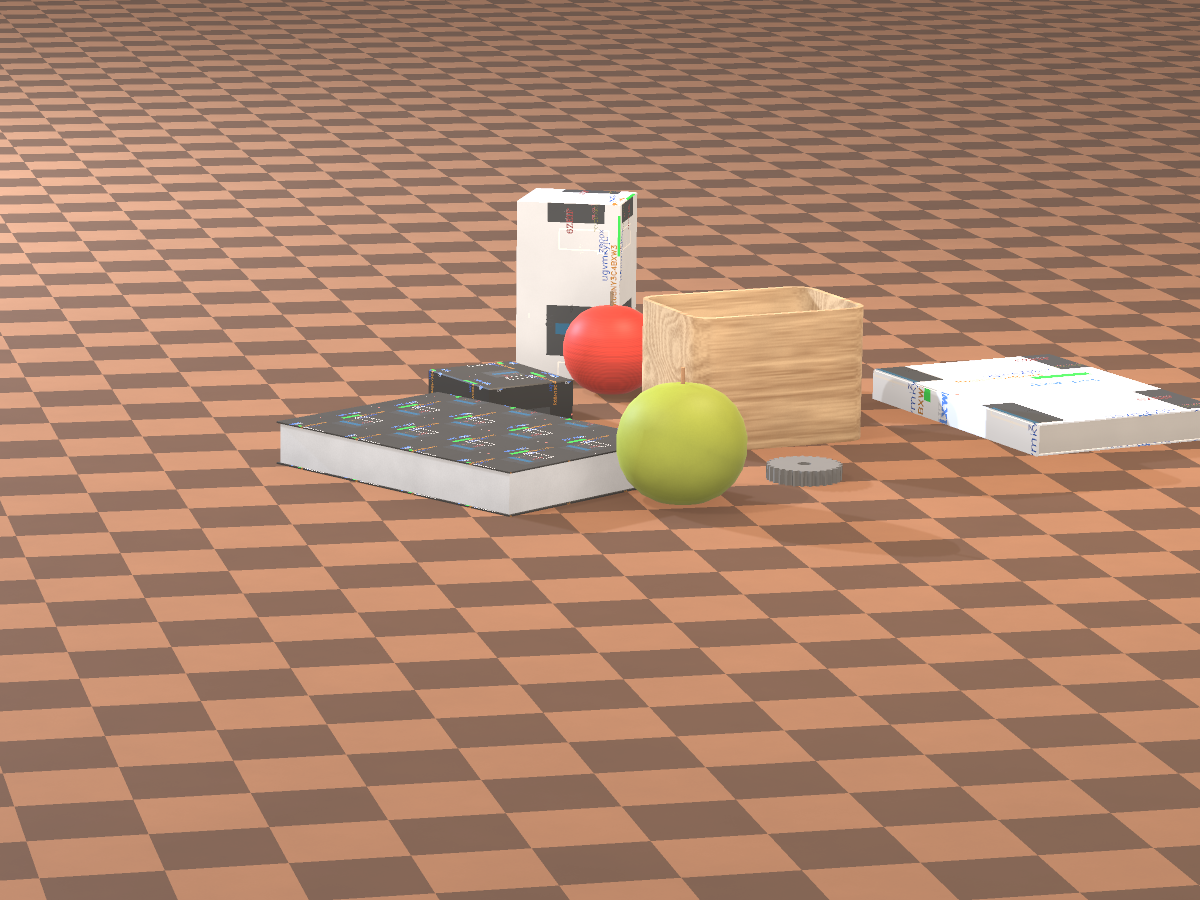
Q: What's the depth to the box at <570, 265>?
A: The depth is 2.91 metres.
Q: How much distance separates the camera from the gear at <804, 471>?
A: Close to 2.59 metres.
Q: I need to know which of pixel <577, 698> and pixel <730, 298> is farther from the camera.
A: Probably pixel <730, 298>.
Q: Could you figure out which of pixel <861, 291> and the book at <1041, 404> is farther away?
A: The farther one is pixel <861, 291>.
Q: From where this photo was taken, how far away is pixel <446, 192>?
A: Around 3.81 metres.
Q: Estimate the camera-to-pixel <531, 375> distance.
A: Maybe 2.78 metres.
